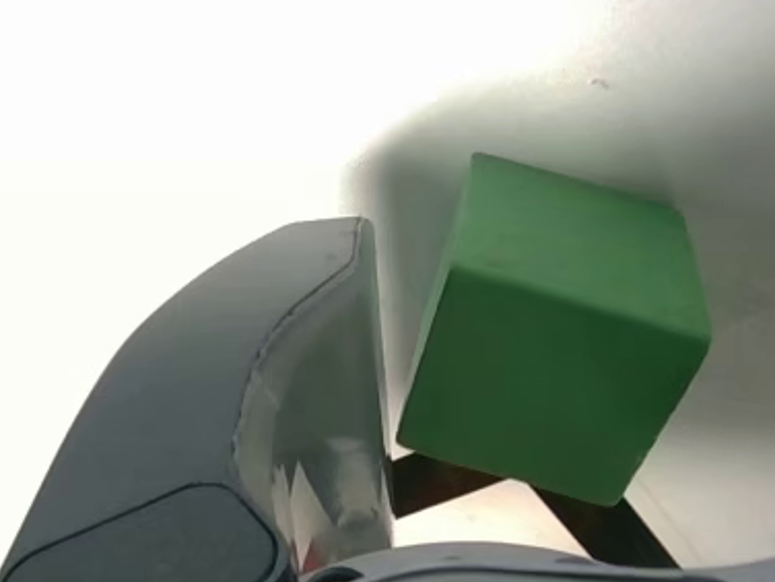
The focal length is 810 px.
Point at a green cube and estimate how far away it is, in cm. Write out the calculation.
Pixel: (565, 331)
Edge pixels: (432, 297), (692, 371)
Span in pixels = sqrt((692 - 432)^2 + (371 - 297)^2) = 270 px
Physical span ≈ 3.8 cm
Depth = focal length * physical span / span in pixels = 810 * 3.8 / 270 = 11.4 cm
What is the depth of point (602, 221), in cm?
13.3
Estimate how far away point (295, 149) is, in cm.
15.6
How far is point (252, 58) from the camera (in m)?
0.15
